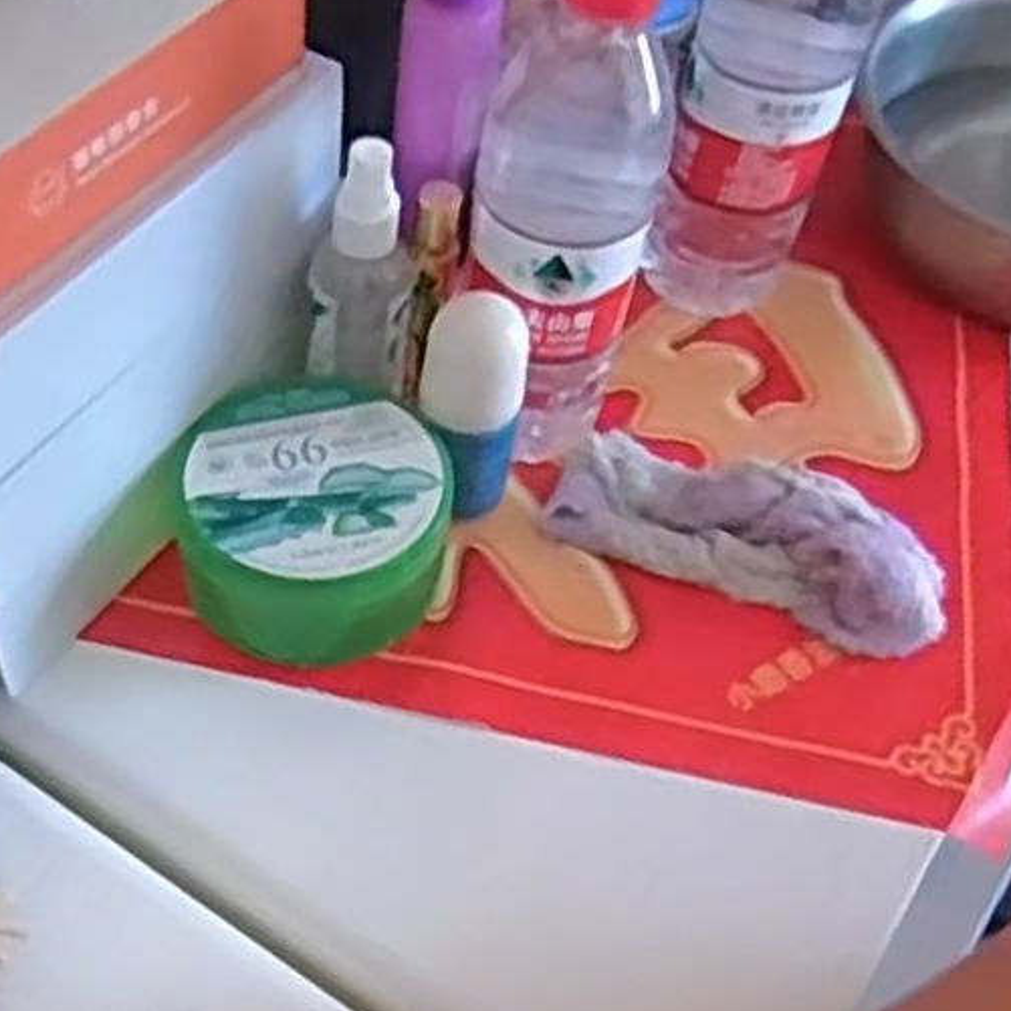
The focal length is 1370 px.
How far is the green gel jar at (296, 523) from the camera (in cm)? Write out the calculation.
Opposite edges: (313, 378), (313, 668)
Real size ≈ 10.8 cm
Apparent size = 668 - 378 = 290 px
Depth = focal length × real size / apparent size = 1370 × 10.8 / 290 = 51.0 cm
